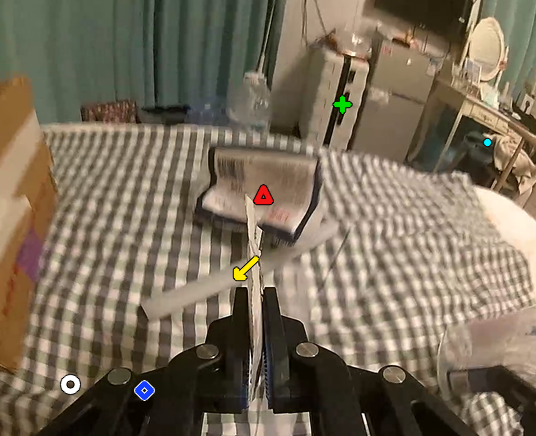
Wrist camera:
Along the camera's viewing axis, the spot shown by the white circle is 13.7 centimeters out.
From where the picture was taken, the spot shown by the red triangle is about 24.7 centimeters away.
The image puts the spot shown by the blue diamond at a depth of 5.9 centimeters.
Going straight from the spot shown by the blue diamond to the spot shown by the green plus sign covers 158.2 centimeters.
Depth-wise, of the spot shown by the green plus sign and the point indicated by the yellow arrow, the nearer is the point indicated by the yellow arrow.
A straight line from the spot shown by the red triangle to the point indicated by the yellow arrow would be 7.6 centimeters long.
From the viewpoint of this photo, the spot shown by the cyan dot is 119.3 centimeters away.
